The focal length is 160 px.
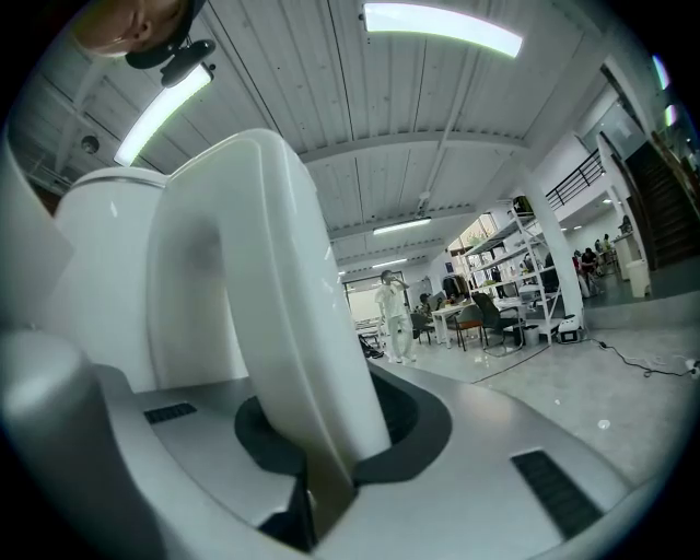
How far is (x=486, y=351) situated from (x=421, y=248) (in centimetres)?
336.4

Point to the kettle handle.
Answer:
(273,306)

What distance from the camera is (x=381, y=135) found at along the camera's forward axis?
1.630 meters

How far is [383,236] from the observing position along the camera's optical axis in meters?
4.301

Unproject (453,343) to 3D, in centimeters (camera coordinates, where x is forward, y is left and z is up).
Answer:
(318.8, -232.6, -149.7)

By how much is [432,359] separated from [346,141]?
3707 mm

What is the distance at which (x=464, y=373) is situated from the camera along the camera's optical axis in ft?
5.914

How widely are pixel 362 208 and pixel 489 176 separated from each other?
270.1cm

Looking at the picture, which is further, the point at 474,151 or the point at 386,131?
the point at 474,151

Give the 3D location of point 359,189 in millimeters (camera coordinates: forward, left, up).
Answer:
(2578, -172, 1461)

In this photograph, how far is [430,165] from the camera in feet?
7.139

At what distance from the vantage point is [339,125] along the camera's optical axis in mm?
1453

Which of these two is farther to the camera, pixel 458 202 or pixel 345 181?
pixel 458 202

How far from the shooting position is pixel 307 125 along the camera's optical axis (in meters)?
1.385

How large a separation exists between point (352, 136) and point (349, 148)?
0.175 m

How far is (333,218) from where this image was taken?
3.261 m

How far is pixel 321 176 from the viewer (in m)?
2.178

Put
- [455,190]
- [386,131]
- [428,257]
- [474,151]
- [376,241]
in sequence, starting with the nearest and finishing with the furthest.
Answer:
[386,131] < [474,151] < [455,190] < [376,241] < [428,257]
